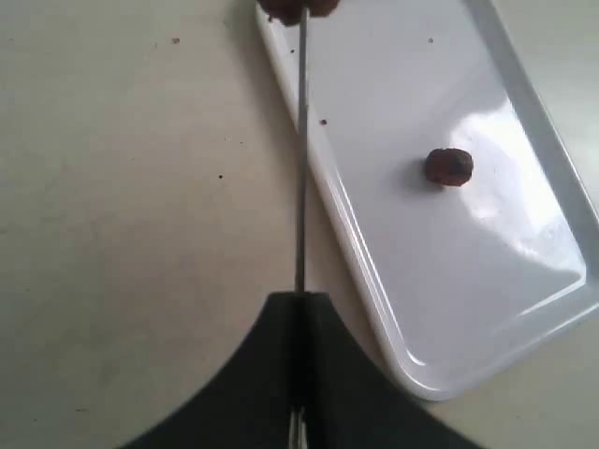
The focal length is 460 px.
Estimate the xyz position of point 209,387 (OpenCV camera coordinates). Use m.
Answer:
(-0.014, 0.029, 0.073)

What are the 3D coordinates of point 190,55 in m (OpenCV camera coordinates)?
(-0.059, -0.082, 0.257)

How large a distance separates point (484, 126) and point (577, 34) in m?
0.158

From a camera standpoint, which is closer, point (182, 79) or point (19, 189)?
point (19, 189)

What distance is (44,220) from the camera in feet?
0.680

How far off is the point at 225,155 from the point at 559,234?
23.2cm

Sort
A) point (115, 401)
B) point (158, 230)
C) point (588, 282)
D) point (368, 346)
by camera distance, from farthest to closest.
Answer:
point (588, 282) → point (368, 346) → point (158, 230) → point (115, 401)

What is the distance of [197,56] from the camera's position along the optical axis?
10.16 inches

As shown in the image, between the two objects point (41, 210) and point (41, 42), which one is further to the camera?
point (41, 42)

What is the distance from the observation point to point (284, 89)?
0.868 ft

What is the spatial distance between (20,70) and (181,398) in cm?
17.1

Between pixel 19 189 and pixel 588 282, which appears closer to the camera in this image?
pixel 19 189

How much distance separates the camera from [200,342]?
21.6 centimetres

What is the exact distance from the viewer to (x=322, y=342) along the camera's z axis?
8.9cm

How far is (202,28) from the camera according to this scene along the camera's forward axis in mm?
265

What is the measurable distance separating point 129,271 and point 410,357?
0.499 ft

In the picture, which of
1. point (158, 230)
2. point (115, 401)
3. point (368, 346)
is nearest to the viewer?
point (115, 401)

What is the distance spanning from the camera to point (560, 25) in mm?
387

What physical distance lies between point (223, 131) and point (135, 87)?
0.049m

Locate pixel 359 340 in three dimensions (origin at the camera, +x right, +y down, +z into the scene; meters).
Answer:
(0.033, 0.072, 0.244)

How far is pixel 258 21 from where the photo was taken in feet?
0.891

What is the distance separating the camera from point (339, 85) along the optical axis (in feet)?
0.937

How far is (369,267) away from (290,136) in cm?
8.7
